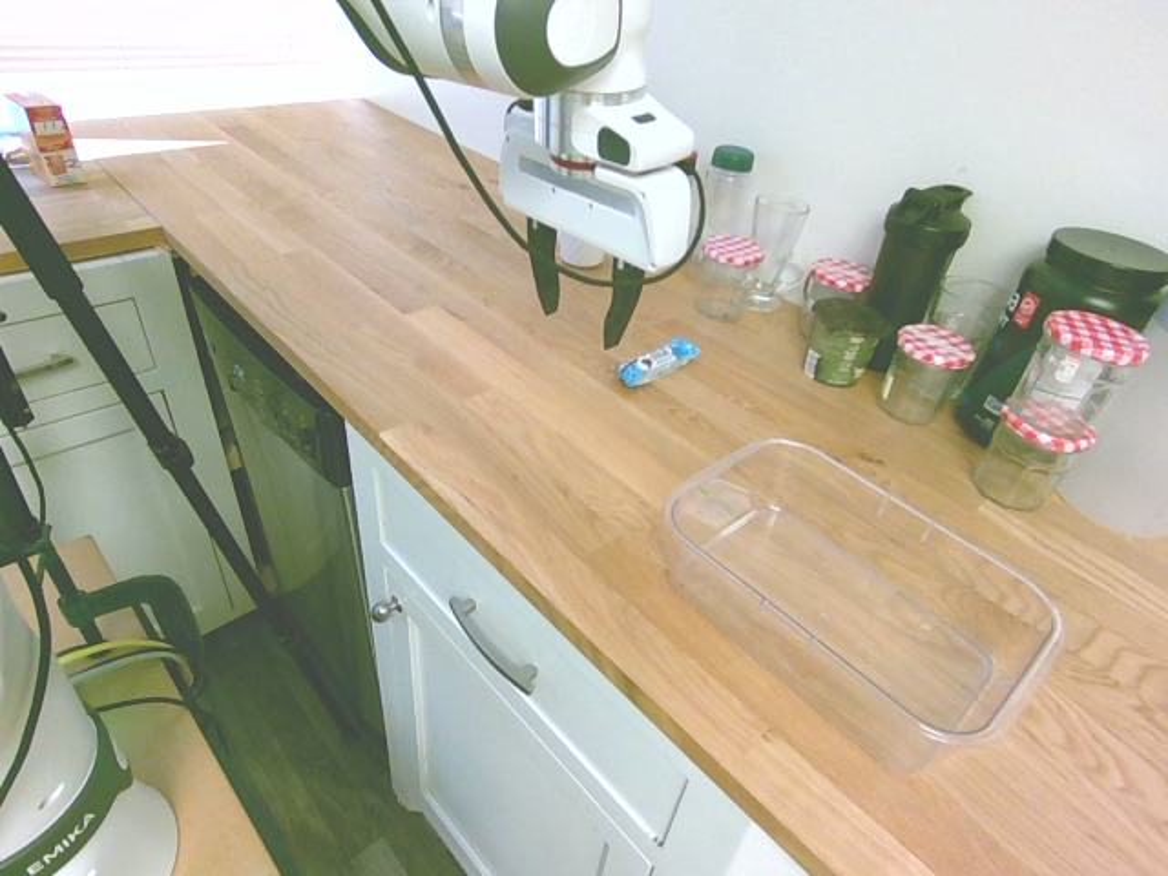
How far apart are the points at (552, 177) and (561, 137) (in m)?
0.065
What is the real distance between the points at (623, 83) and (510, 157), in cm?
14.6
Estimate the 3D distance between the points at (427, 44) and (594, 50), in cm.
10.7
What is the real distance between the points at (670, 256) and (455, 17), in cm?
22.3
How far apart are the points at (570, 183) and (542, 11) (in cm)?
17.9
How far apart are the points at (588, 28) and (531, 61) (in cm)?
4.5
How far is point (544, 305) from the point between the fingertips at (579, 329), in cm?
4.3
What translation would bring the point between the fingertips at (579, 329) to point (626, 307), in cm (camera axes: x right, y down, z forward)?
4.2, -1.1, -5.7
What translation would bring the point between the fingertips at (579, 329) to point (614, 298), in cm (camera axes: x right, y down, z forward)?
3.0, -1.6, -6.9
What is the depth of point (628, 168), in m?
0.514
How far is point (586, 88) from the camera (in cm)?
52.2
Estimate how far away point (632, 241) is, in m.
0.560
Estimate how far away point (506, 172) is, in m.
0.639
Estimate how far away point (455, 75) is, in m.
0.474
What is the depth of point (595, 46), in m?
0.454
